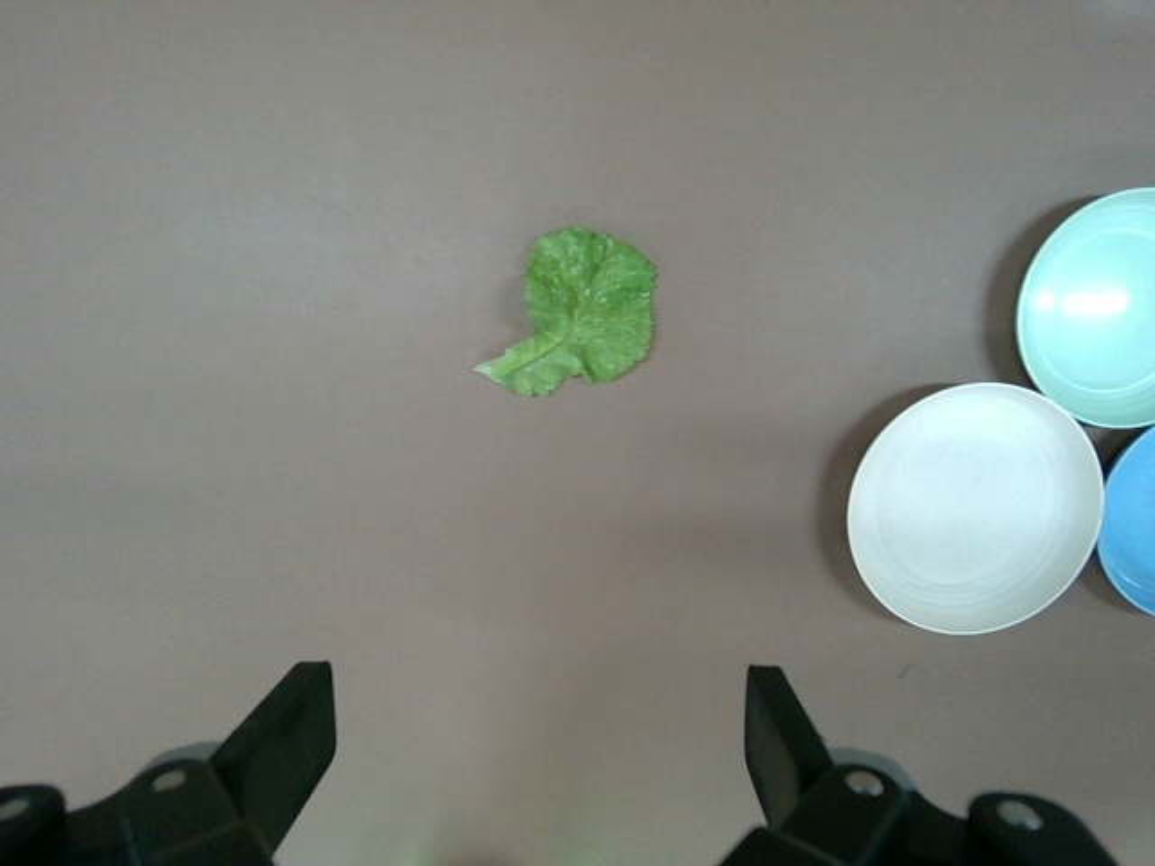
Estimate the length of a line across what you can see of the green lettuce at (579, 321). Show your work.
Actual size ≈ 14.2 cm
Opposite edges: (545, 394), (618, 241)
Size in the image = √((618 - 545)² + (394 - 241)²) = 170 px
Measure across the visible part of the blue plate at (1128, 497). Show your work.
Actual size ≈ 13.2 cm
Opposite edges: (1126, 448), (1126, 598)
Size in the image = 598 - 448 = 150 px
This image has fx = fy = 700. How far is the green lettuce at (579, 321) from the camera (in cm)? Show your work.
Distance from the camera = focal length · actual size / size in the image = 700 · 14.2 / 170 = 58.5 cm
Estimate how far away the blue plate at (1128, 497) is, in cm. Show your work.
Distance from the camera = focal length · actual size / size in the image = 700 · 13.2 / 150 = 61.6 cm
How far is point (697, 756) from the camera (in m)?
0.662
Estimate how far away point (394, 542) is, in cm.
62.7
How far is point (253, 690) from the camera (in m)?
0.646
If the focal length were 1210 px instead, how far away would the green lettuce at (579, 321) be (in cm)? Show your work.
Distance from the camera = focal length · actual size / size in the image = 1210 · 14.2 / 170 = 101.1 cm
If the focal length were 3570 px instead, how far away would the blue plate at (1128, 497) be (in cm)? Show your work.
Distance from the camera = focal length · actual size / size in the image = 3570 · 13.2 / 150 = 314.2 cm
